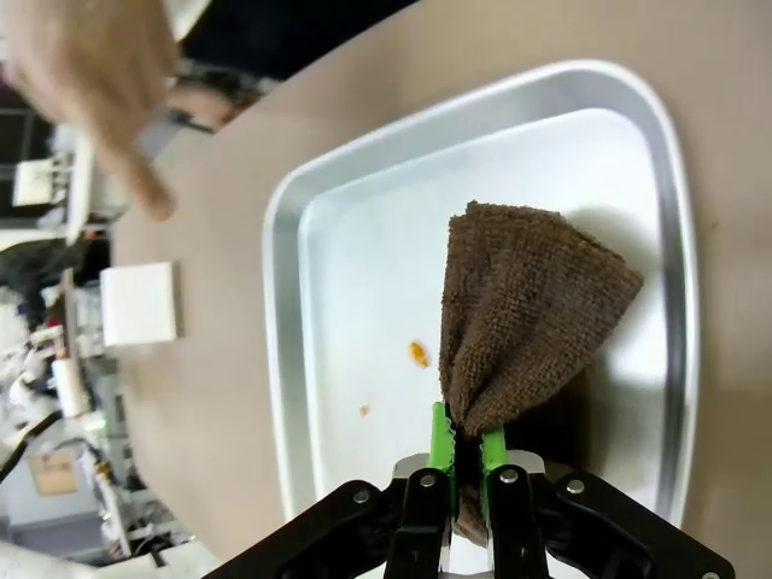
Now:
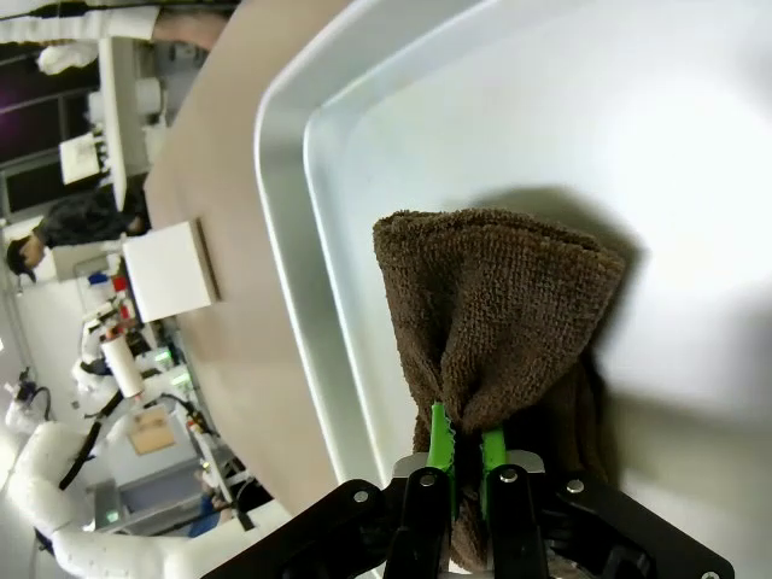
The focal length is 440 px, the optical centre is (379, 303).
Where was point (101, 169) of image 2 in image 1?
[53, 200]
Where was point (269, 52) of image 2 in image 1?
[287, 141]
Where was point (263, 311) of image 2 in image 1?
[229, 348]
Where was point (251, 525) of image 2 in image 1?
[163, 563]
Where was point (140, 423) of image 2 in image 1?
[47, 463]
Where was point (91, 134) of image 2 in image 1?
[50, 162]
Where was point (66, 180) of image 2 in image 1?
[16, 202]
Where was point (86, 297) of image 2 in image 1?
[10, 326]
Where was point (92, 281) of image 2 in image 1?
[20, 310]
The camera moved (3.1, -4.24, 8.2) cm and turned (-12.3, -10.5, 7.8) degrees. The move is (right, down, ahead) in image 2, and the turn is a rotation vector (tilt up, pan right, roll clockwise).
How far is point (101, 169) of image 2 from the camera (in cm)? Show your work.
In image 1: (53, 200)
Lens distortion: too large to triangulate
Estimated depth ≈ 409.9 cm
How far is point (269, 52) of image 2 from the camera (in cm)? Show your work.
In image 1: (287, 141)
Lens distortion: too large to triangulate
Estimated depth ≈ 24.5 cm
